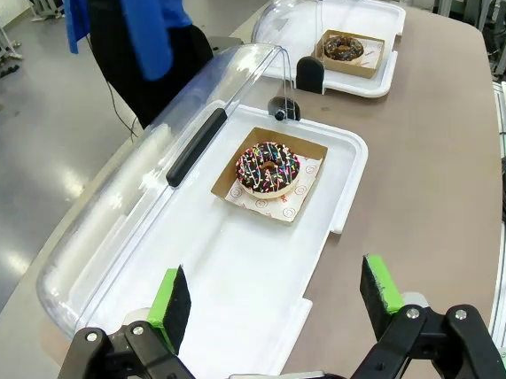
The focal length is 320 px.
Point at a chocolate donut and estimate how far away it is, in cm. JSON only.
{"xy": [345, 49], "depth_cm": 64.7}
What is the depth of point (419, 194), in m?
0.461
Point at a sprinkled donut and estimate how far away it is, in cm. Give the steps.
Location: (268, 170)
Edge pixels: (247, 191), (288, 149)
Size in pixels = √((288 - 247)² + (191 - 149)²) = 59 px
Physical size ≈ 8.9 cm
Depth = focal length · physical size / size in pixels = 320 · 8.9 / 59 = 48.3 cm
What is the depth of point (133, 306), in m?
0.391
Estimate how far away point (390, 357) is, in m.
0.071
